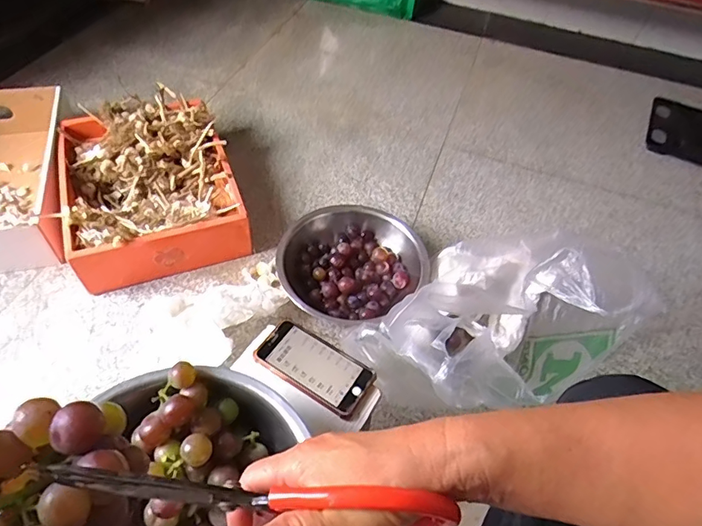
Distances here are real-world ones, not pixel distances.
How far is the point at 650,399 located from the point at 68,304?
86.5cm

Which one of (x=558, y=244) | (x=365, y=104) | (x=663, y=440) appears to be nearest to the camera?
(x=663, y=440)

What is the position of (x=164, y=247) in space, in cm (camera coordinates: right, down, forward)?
(-32.3, -2.8, 82.1)

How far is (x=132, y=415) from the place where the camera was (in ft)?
1.506

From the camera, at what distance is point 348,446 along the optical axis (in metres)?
0.248

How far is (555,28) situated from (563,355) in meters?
1.510

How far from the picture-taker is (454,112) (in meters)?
1.307

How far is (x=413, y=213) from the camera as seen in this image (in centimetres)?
102.9

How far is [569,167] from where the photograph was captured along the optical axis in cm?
115.6

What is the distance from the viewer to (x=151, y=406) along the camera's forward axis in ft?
1.509

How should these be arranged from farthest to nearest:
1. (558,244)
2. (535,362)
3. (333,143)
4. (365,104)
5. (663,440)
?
(365,104)
(333,143)
(535,362)
(558,244)
(663,440)

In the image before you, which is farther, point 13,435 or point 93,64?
point 93,64

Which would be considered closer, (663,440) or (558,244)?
(663,440)

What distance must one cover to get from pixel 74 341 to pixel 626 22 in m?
1.692

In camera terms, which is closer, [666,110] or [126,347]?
[126,347]

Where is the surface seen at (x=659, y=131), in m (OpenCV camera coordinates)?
(0.814, -0.348, 1.247)

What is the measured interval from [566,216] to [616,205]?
4.63 inches

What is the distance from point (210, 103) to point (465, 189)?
70.5 centimetres

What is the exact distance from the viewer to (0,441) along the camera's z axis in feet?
0.845

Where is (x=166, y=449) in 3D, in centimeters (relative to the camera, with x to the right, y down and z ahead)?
(-17.7, 17.9, 45.2)

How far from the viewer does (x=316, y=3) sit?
1623 mm

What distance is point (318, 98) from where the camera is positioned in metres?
1.277

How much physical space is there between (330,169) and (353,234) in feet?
0.809
